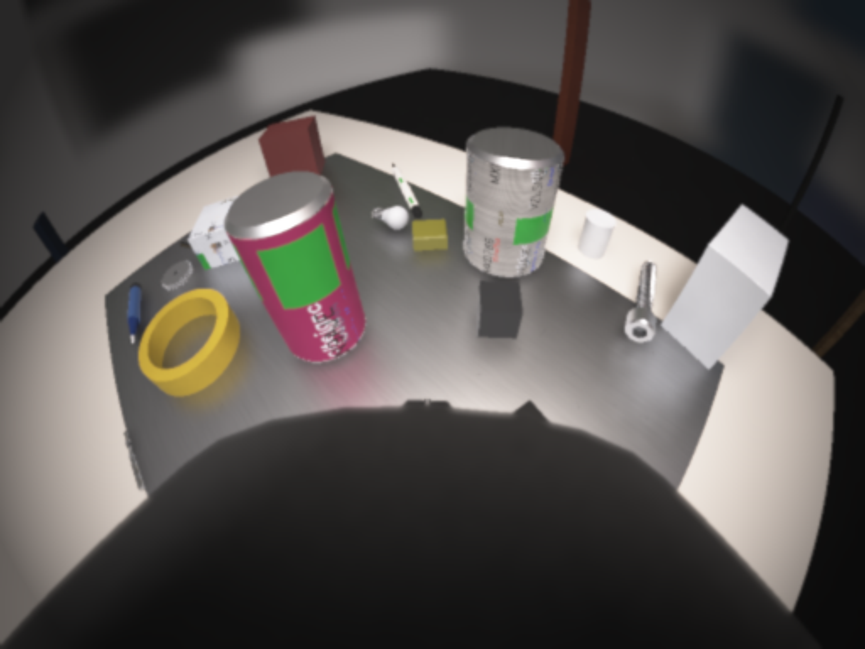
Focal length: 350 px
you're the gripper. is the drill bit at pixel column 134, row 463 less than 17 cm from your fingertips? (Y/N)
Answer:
N
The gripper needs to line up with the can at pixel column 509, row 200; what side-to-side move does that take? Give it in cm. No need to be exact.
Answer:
I'd say 6 cm to the right.
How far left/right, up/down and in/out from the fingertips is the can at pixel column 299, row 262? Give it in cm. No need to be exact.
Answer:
It's 7 cm to the left, 5 cm up and 6 cm forward.
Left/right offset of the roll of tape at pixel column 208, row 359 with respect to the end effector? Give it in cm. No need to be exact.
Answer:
For the roll of tape at pixel column 208, row 359: 17 cm to the left.
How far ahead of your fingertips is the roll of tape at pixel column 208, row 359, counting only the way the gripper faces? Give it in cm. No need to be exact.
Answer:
10 cm in the pointing direction.
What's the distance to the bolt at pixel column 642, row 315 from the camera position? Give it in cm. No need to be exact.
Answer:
The camera is 24 cm from the bolt at pixel column 642, row 315.
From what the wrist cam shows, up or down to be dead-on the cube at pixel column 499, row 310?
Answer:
Move up in the image.
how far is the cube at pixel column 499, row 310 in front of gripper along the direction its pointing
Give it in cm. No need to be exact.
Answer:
Around 11 cm to go.
